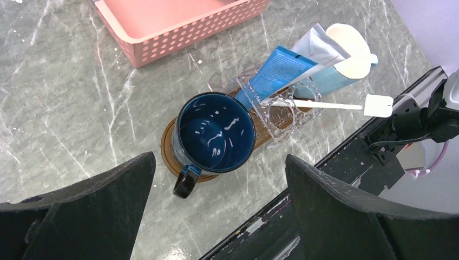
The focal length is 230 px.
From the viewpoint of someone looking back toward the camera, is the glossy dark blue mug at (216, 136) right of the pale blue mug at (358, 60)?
Yes.
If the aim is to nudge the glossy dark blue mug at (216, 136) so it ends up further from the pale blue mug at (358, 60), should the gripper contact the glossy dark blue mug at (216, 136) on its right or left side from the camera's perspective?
Right.
